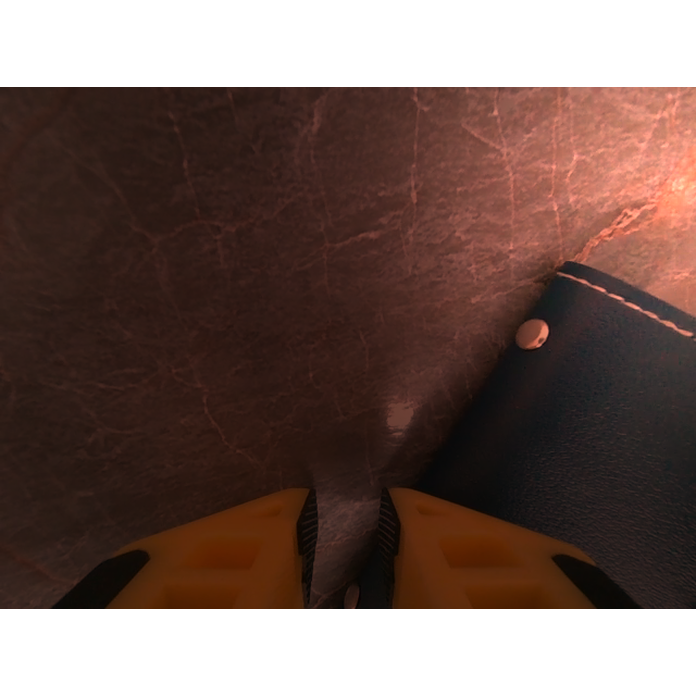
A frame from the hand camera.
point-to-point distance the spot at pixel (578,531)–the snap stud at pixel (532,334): 40mm
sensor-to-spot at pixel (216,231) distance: 66mm
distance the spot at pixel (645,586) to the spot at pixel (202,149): 108mm
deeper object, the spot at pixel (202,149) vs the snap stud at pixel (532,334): the snap stud at pixel (532,334)
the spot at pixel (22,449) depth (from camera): 70mm
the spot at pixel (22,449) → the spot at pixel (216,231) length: 48mm
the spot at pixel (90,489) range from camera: 76mm
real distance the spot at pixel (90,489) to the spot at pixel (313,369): 45mm
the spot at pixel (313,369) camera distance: 80mm
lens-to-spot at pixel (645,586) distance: 80mm
